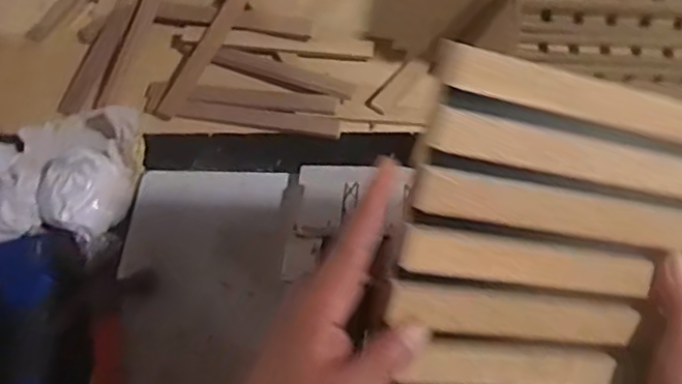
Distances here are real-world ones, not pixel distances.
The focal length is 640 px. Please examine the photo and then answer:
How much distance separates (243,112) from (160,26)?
16.5cm

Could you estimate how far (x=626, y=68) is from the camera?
62.6 centimetres

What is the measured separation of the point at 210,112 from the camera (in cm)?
75.5

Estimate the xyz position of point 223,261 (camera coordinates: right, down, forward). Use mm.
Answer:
(-115, 67, 675)

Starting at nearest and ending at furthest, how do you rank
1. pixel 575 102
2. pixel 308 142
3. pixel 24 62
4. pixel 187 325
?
1. pixel 575 102
2. pixel 187 325
3. pixel 308 142
4. pixel 24 62

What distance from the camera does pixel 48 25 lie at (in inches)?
33.15

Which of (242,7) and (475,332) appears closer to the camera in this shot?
(475,332)

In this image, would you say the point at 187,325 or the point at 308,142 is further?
the point at 308,142

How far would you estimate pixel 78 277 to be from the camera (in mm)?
674

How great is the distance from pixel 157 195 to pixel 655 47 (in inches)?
21.09

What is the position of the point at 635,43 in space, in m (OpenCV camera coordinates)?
(0.293, -0.147, 0.593)

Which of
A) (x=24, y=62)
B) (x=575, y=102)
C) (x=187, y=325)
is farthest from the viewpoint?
(x=24, y=62)

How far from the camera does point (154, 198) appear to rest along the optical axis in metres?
0.70

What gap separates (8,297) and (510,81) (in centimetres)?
56.2

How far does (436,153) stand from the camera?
1.009ft

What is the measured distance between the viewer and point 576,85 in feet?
1.02

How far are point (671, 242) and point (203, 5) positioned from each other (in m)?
0.68

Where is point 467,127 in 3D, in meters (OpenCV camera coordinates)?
(0.063, -0.032, 0.305)

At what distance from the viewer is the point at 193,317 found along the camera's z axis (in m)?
0.66

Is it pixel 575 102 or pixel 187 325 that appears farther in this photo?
pixel 187 325

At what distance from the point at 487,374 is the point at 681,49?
1.396ft

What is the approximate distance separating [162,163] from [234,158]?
0.265 feet

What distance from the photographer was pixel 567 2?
554mm
